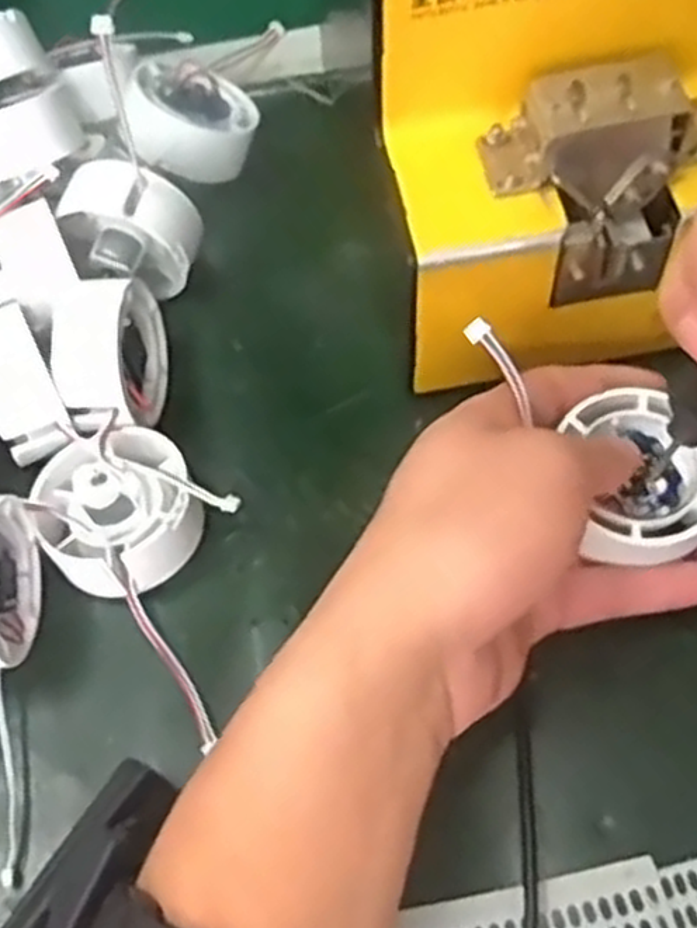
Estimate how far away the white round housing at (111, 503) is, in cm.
34.8
